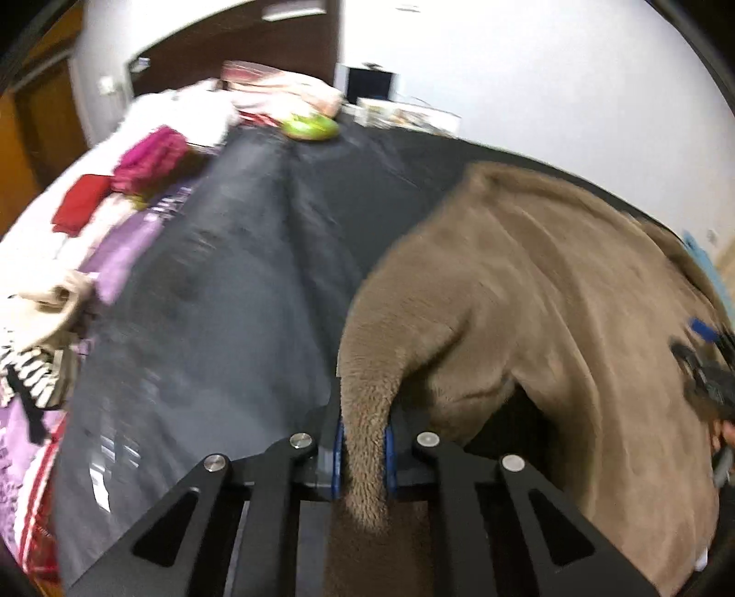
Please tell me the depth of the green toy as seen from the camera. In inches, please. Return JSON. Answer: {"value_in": 12.7}
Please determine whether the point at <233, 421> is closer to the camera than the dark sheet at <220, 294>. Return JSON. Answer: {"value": true}
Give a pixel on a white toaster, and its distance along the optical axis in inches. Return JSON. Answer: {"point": null, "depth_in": null}
